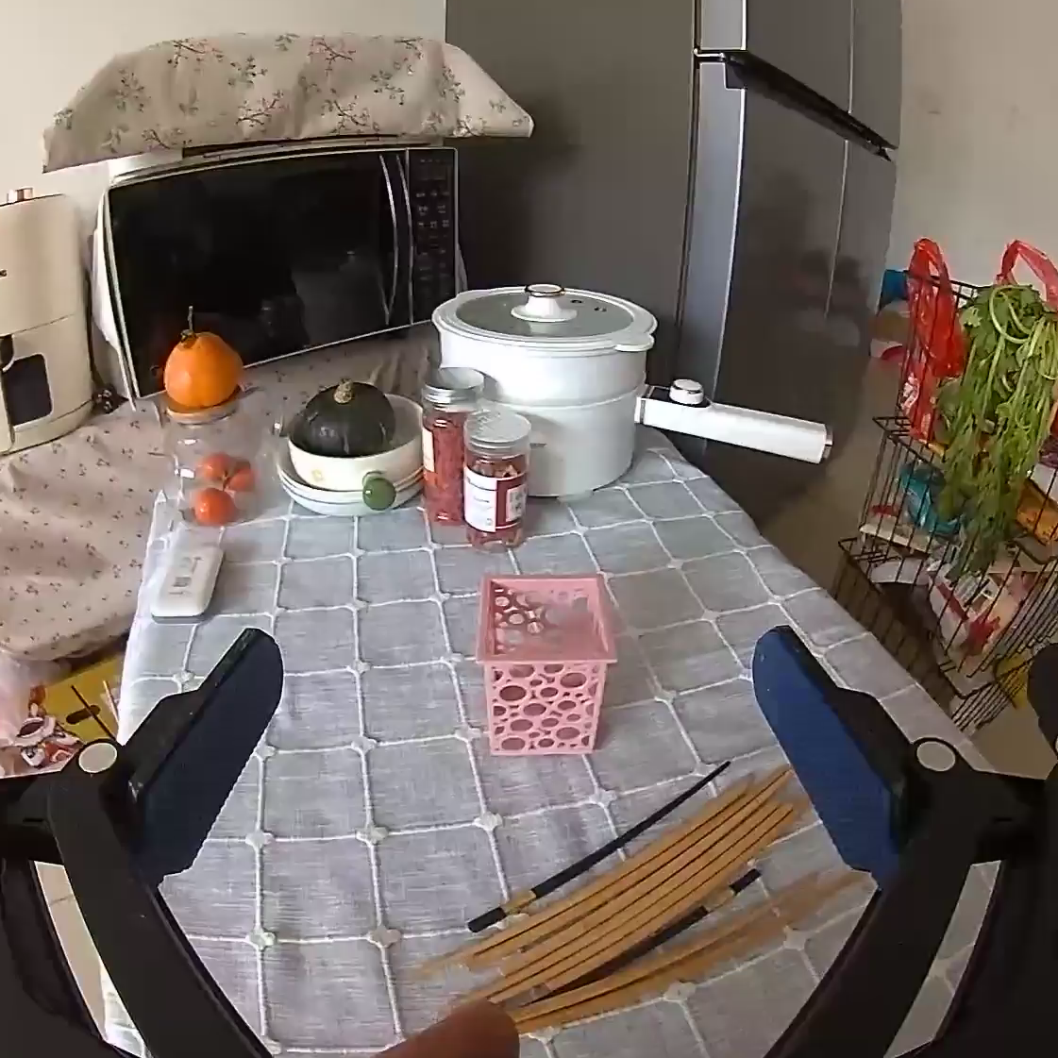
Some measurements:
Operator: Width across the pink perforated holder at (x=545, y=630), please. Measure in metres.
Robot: About 0.068 metres.
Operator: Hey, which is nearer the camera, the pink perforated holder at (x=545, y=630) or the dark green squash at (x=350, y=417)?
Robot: The pink perforated holder.
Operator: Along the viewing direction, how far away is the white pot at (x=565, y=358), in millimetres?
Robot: About 525 millimetres.
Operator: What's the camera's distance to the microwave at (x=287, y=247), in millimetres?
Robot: About 593 millimetres.
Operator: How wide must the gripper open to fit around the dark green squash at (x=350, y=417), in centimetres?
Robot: About 9.8 centimetres.
